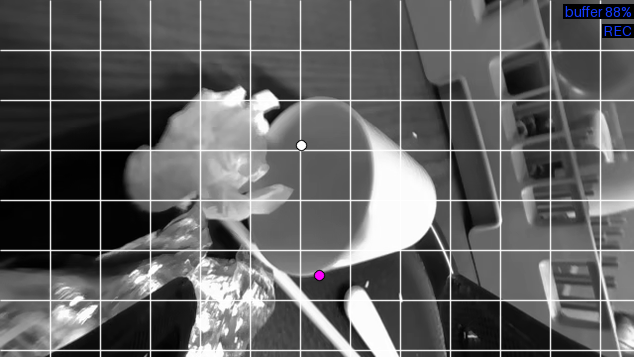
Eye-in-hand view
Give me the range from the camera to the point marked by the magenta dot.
18.9 centimeters.
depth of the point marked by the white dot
14.4 centimeters.
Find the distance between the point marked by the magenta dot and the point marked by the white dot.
8.5 centimeters.
